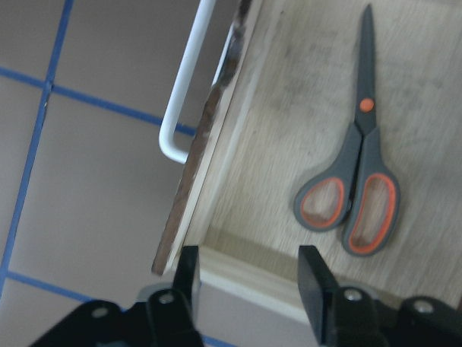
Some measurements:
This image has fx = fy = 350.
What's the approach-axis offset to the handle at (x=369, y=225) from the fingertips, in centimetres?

roughly 11.6cm

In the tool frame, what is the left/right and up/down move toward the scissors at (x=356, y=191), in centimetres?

9.2cm to the right, 2.6cm up

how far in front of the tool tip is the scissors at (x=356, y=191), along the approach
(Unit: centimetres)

roughly 11.3cm

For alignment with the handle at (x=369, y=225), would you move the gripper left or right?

right

